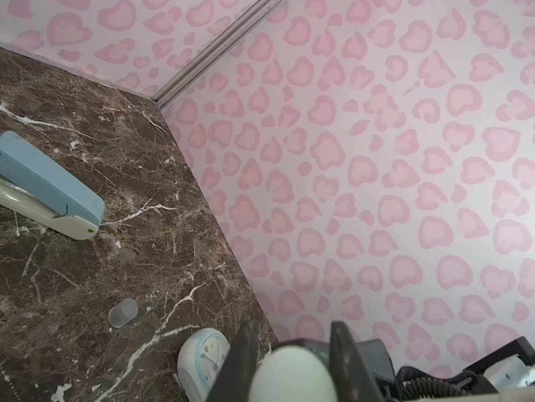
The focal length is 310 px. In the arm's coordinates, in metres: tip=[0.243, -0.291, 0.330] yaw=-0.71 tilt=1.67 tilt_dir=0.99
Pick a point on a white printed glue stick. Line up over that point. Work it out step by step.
White printed glue stick: pixel (292, 393)
Going straight down, the gripper lands: below the picture
Offset right in the picture ≈ -0.006 m
Offset up in the picture ≈ -0.022 m, after correcting for the viewing angle (in raw pixels, the point is above the landing spot)
Picture right, in the arm's axes = (cos(yaw), sin(yaw)) = (cos(-0.71), sin(-0.71)) = (0.758, -0.652)
Picture up, in the arm's axes = (-sin(yaw), cos(yaw)) = (0.652, 0.758)
Move = offset right × picture right + offset up × picture up = -0.006 × (0.758, -0.652) + (-0.022) × (0.652, 0.758) = (-0.019, -0.013) m
New position = tip + move = (0.243, -0.291) + (-0.019, -0.013) = (0.224, -0.304) m
Distance to move = √((-0.019)² + (-0.013)²) = 0.023 m
Lined up before moving (within 0.02 m)? 0.023 ≥ 0.02, so no
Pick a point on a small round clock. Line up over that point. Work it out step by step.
Small round clock: pixel (202, 364)
Going straight down, the gripper lands: below the picture
Offset right in the picture ≈ 0.167 m
Offset up in the picture ≈ 0.252 m
Picture right, in the arm's axes = (cos(yaw), sin(yaw)) = (cos(-0.71), sin(-0.71)) = (0.758, -0.652)
Picture up, in the arm's axes = (-sin(yaw), cos(yaw)) = (0.652, 0.758)
Move = offset right × picture right + offset up × picture up = 0.167 × (0.758, -0.652) + 0.252 × (0.652, 0.758) = (0.291, 0.082) m
New position = tip + move = (0.243, -0.291) + (0.291, 0.082) = (0.534, -0.209) m
Distance to move = √(0.291² + 0.082²) = 0.302 m
Lined up before moving (within 0.02 m)? 0.302 ≥ 0.02, so no
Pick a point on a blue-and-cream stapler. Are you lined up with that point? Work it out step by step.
Blue-and-cream stapler: pixel (36, 184)
Going straight down, the gripper lands: below the picture
Offset right in the picture ≈ -0.132 m
Offset up in the picture ≈ 0.257 m
Picture right, in the arm's axes = (cos(yaw), sin(yaw)) = (cos(-0.71), sin(-0.71)) = (0.758, -0.652)
Picture up, in the arm's axes = (-sin(yaw), cos(yaw)) = (0.652, 0.758)
Move = offset right × picture right + offset up × picture up = -0.132 × (0.758, -0.652) + 0.257 × (0.652, 0.758) = (0.068, 0.281) m
New position = tip + move = (0.243, -0.291) + (0.068, 0.281) = (0.311, -0.010) m
Distance to move = √(0.068² + 0.281²) = 0.289 m
Lined up (within 0.02 m)? 0.289 ≥ 0.02, so no
